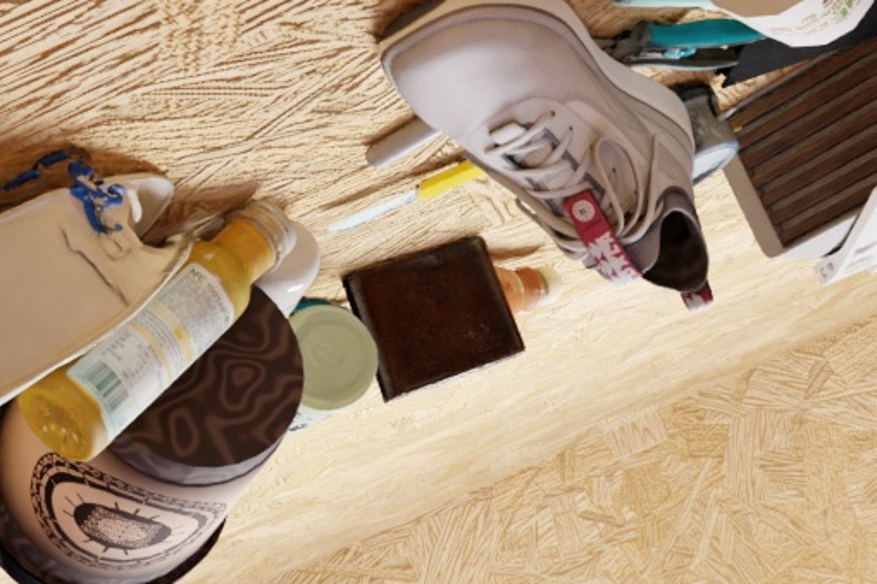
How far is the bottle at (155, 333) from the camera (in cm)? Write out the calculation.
Opposite edges: (41, 441), (292, 224)
Physical size ≈ 18.2 cm
Size in the image = √((292 − 41)² + (441 − 224)²) = 332 px
Focal length ≈ 1580 px
Depth = focal length × physical size / size in the image = 1580 × 18.2 / 332 = 86.6 cm
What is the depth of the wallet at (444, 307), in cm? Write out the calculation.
Opposite edges: (355, 315), (495, 265)
Physical size ≈ 11.1 cm
Size in the image = √((495 − 355)² + (315 − 265)²) = 149 px
Depth = focal length × physical size / size in the image = 1580 × 11.1 / 149 = 117.7 cm
